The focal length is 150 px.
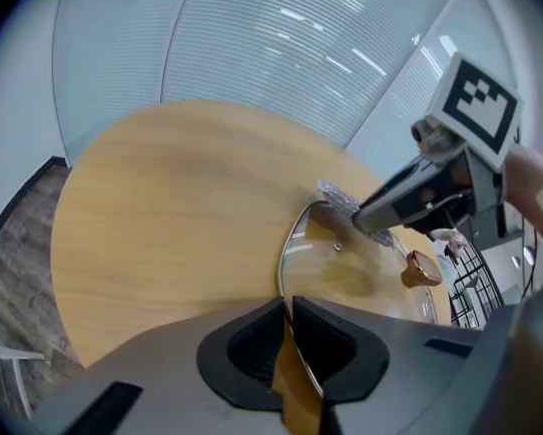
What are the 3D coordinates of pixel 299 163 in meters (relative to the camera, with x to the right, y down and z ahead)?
(0.062, -0.124, 0.334)

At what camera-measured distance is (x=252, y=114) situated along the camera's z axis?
507mm

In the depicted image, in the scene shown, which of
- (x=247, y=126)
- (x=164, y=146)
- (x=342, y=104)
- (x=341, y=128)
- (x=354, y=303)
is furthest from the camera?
(x=341, y=128)

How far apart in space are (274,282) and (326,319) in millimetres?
69

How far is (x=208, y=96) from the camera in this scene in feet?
2.005

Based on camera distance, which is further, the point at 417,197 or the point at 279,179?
the point at 279,179

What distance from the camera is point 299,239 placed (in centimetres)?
17.6

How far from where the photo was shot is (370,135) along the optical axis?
0.698 metres

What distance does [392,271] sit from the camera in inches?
7.84

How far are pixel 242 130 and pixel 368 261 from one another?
39.0cm

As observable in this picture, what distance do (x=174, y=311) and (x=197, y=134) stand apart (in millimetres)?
293

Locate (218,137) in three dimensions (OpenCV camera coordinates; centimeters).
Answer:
(-10.7, -16.0, 28.1)

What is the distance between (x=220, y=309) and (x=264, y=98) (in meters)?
0.825

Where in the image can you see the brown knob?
(421, 269)

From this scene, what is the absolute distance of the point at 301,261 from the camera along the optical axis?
15.6cm

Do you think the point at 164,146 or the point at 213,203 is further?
the point at 164,146

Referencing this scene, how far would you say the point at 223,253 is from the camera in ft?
0.437

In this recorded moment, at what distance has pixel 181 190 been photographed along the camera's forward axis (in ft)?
0.530
